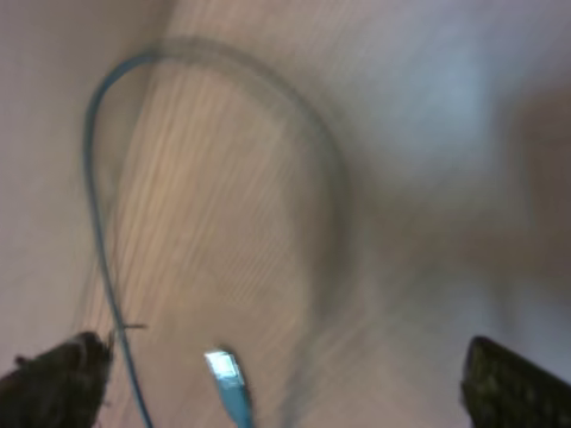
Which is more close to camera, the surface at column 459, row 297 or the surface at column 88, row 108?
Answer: Looks like the surface at column 459, row 297.
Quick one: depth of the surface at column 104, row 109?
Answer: That's 223 millimeters.
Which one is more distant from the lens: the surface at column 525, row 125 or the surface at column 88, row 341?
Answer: The surface at column 525, row 125 is further away.
